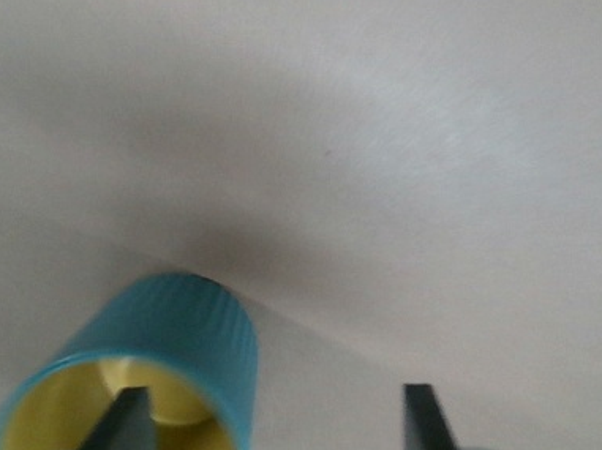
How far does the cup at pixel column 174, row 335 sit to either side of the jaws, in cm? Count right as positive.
-3.8
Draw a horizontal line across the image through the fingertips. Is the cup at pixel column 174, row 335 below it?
no
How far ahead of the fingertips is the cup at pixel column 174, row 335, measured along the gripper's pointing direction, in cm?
5.0
